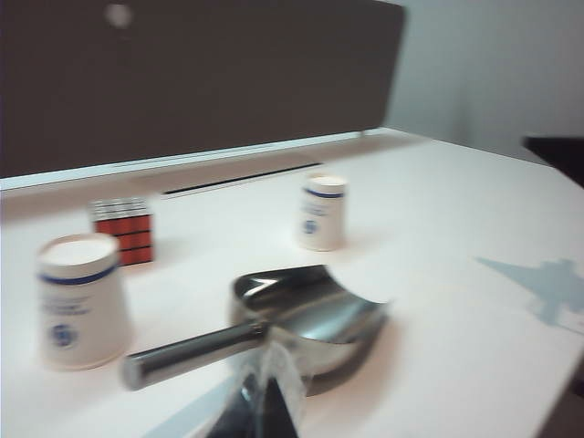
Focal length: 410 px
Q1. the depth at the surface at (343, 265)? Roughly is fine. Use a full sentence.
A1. The scene depth at the surface at (343, 265) is 50cm.

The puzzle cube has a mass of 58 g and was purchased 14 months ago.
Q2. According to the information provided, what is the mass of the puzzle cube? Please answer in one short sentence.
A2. The mass of the puzzle cube is 58 g.

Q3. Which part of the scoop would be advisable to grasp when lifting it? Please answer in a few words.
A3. Its long cylindrical handle.

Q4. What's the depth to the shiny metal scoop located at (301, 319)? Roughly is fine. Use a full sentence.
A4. Looking through the camera, the shiny metal scoop located at (301, 319) is about 38cm away.

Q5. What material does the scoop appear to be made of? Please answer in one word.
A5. Metal

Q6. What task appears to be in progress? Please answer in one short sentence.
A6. The gripper appears to be reaching towards the scoop on the table.

